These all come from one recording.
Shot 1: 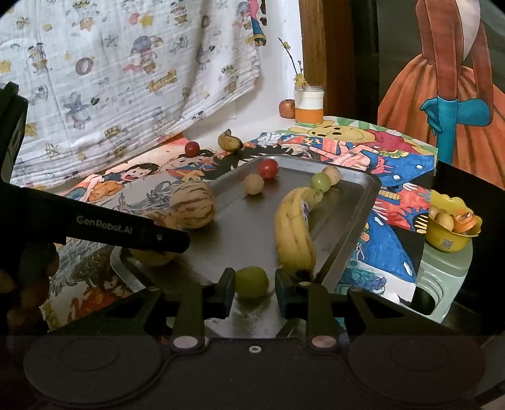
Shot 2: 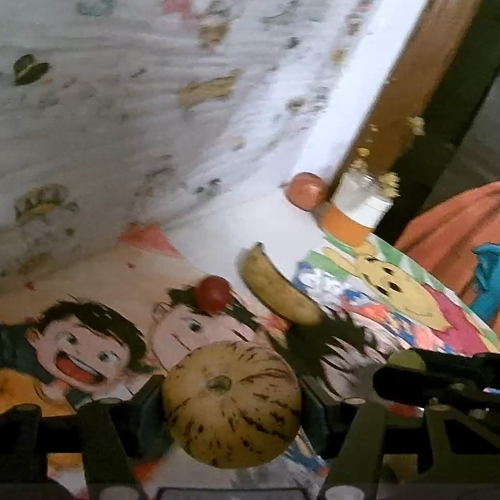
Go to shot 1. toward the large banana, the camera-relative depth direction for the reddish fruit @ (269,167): closer
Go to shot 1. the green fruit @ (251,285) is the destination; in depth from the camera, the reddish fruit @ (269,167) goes closer
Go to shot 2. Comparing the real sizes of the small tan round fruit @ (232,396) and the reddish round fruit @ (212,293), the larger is the small tan round fruit.
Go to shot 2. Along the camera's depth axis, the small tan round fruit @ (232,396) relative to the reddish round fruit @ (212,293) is closer.
